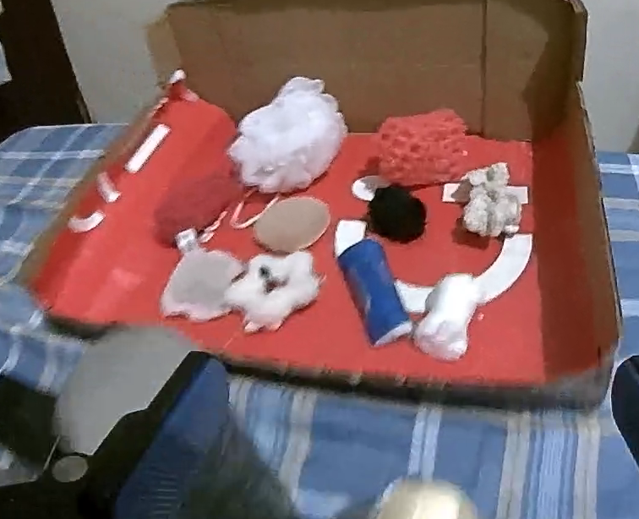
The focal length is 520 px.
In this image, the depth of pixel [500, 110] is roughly 40.4 cm.
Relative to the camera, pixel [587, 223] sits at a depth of 27.7 cm.
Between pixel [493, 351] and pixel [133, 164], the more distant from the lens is pixel [133, 164].
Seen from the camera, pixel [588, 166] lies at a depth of 28.2 cm.
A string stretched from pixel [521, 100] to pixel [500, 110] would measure 2.0 cm.
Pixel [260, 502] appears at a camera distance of 19.7 cm.
